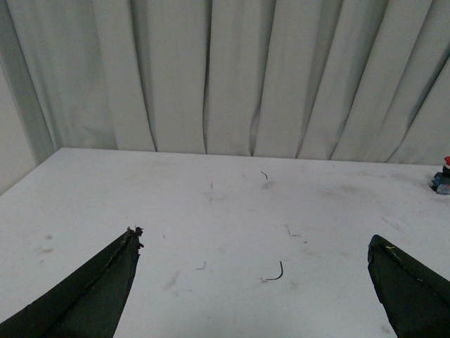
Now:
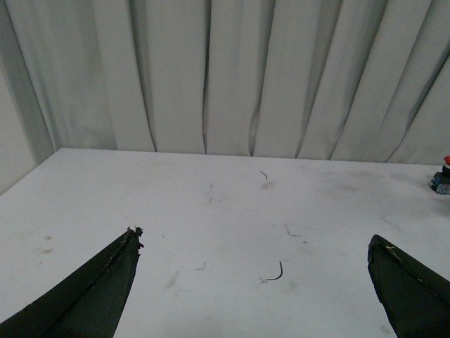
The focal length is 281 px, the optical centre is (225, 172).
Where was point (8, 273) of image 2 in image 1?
[9, 272]
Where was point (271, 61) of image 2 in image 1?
[271, 61]
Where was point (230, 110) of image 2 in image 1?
[230, 110]
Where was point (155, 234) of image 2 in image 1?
[155, 234]
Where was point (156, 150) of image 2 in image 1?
[156, 150]
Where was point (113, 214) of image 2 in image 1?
[113, 214]
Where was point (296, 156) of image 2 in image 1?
[296, 156]
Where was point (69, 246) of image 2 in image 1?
[70, 245]
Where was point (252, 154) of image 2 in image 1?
[252, 154]
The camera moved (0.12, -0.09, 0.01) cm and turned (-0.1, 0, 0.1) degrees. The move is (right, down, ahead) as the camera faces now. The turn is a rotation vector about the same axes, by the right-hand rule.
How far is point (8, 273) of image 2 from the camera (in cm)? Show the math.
Match in image 1: (9, 272)
Lens distortion: small
Without the rotation = (9, 272) rotated by (0.1, 0, -0.1) degrees = (9, 272)
Parallax in x = 9 - 8 = 1 px, too small to triangulate
Depth: about 38.8 cm
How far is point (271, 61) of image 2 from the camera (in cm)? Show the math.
Match in image 1: (271, 61)
Lens distortion: small
Without the rotation = (271, 61) rotated by (0.1, 0, -0.1) degrees = (271, 60)
Parallax in y = 60 - 61 = -1 px, too small to triangulate
Depth: about 55.4 cm
